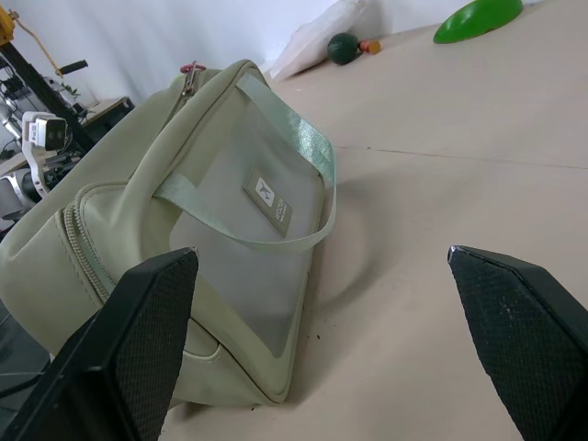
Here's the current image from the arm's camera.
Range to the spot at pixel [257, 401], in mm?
200mm
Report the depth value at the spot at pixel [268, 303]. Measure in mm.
217mm
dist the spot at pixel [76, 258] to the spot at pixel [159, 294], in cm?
10.6cm
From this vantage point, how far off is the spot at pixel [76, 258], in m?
0.157m
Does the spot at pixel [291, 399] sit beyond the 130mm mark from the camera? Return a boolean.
true
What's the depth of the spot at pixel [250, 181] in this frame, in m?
0.243m
